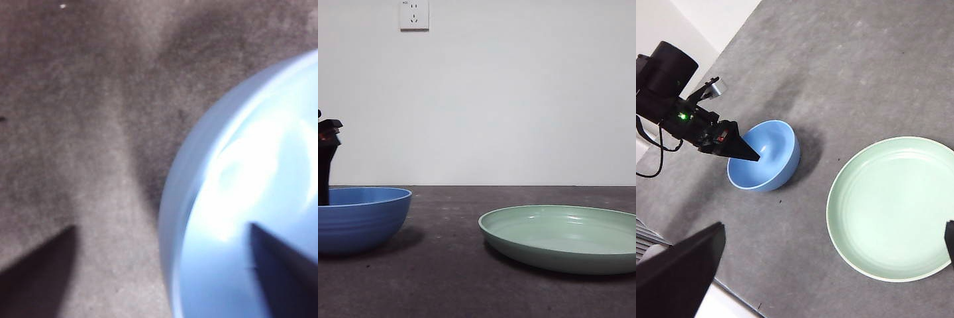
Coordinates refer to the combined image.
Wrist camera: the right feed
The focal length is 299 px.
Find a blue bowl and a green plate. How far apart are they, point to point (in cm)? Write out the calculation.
Blue bowl: at (767, 166), depth: about 55.2 cm
Green plate: at (903, 209), depth: about 40.5 cm
Difference across the image: about 22.3 cm
Depth difference = 55.2 - 40.5 = 14.7 cm
Total distance = sqrt(difference across the image^2 + depth difference^2) = sqrt(22.3^2 + 14.7^2) = 26.7 cm
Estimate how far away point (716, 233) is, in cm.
11.5
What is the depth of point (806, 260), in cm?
43.4
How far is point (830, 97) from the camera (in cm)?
58.9
